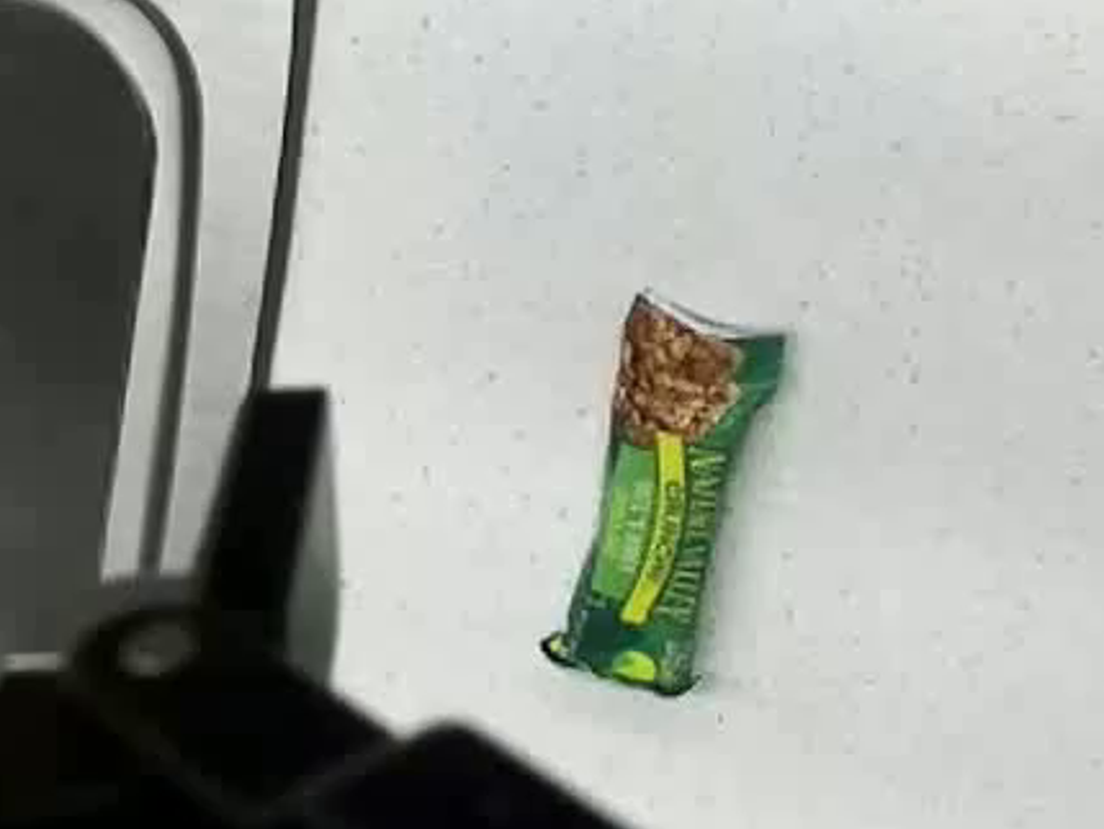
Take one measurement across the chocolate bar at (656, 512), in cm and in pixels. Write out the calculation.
Physical size ≈ 12.4 cm
Edge pixels: (610, 681), (710, 322)
Size in pixels = √((710 - 610)² + (681 - 322)²) = 373 px
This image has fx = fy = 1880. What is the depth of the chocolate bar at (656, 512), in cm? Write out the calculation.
Distance = focal length × physical size / size in pixels = 1880 × 12.4 / 373 = 62.5 cm
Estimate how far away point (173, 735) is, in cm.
10.5
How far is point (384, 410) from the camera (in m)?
0.627
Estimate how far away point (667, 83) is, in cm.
57.5
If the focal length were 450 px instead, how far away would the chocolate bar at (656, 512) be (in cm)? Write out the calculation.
Distance = focal length × physical size / size in pixels = 450 × 12.4 / 373 = 15.0 cm
